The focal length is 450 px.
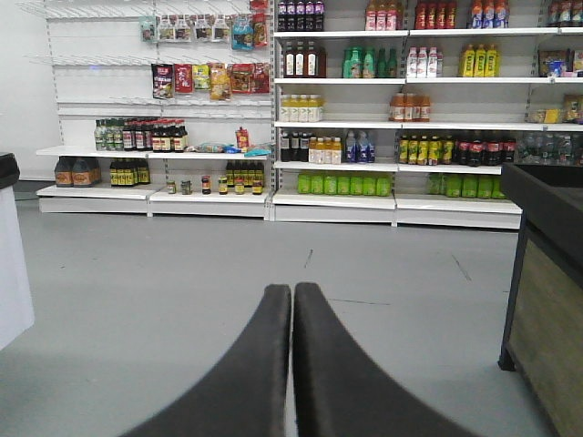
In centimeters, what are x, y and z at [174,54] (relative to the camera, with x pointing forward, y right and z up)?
(339.1, -85.9, 113.0)

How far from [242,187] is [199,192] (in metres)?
0.348

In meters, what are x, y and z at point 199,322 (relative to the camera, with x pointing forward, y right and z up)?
(1.889, -0.377, -0.494)

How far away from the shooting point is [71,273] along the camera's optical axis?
7.767ft

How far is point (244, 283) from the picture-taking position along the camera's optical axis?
225.1cm

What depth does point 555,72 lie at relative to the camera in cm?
287.9

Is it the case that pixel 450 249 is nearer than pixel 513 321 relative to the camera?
No

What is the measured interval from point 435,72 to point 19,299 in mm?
2643

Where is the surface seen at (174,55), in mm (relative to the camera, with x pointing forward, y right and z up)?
(3397, -861, 1118)

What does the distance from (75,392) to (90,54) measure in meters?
2.774

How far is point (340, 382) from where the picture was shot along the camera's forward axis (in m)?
0.073

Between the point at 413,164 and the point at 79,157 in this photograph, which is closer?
the point at 413,164

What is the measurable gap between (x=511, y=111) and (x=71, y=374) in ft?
10.047

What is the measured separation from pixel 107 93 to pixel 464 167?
8.914 ft

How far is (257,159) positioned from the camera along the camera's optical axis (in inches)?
136.31

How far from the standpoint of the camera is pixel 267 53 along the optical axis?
3.306 m

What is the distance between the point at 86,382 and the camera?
152.3 cm

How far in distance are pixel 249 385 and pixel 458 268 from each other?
2.564m

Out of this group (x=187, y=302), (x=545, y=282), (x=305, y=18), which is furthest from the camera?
(x=305, y=18)

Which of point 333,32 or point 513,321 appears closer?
point 513,321

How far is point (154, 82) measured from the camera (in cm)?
339.3

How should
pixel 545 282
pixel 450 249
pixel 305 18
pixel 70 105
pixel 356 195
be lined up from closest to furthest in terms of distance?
1. pixel 545 282
2. pixel 450 249
3. pixel 305 18
4. pixel 356 195
5. pixel 70 105

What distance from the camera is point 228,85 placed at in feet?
11.027
